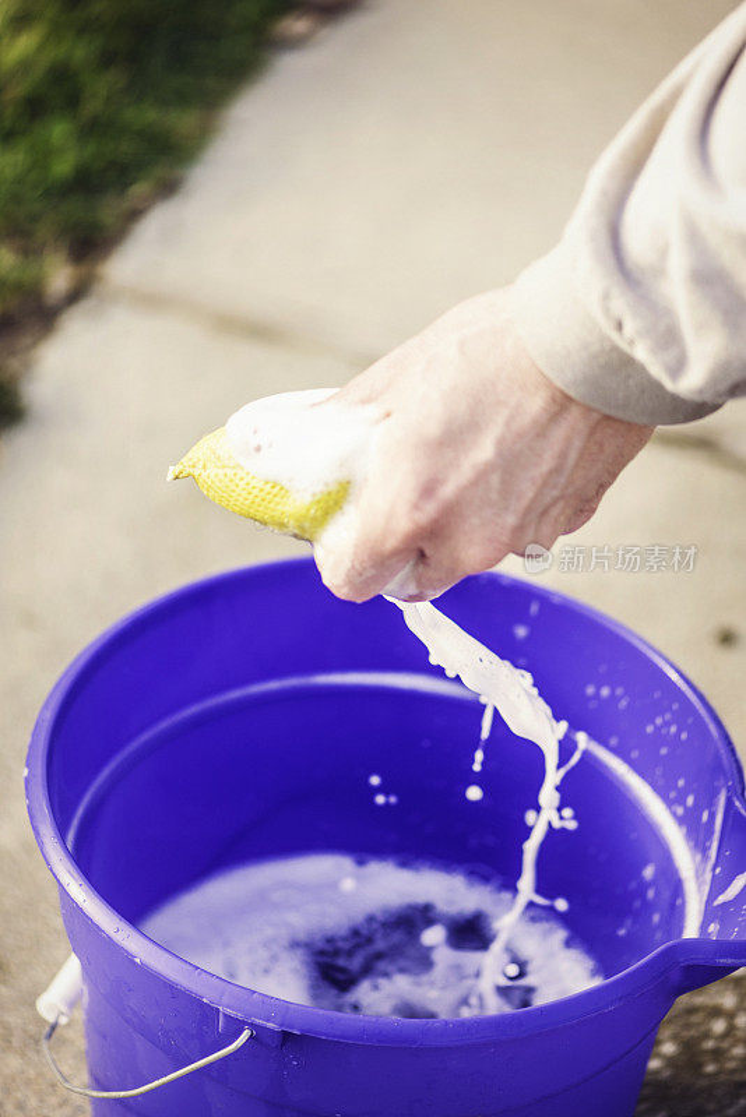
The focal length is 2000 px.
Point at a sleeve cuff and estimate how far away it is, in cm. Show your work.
Location: (588, 351)
Opposite edges: (516, 281), (667, 423)
Apparent size = sqrt((667 - 516)**2 + (423 - 281)**2) = 207 px
True size ~ 9.1 cm
Depth = focal length * true size / apparent size = 2000 * 9.1 / 207 = 87.9 cm
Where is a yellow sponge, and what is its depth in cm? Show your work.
Location: (256, 490)
Opposite edges: (182, 458), (327, 521)
Apparent size = sqrt((327 - 182)**2 + (521 - 458)**2) = 158 px
True size ~ 7.6 cm
Depth = focal length * true size / apparent size = 2000 * 7.6 / 158 = 96.2 cm
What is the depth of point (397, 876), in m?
1.34
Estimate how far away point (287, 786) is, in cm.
131.8
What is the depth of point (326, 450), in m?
0.93
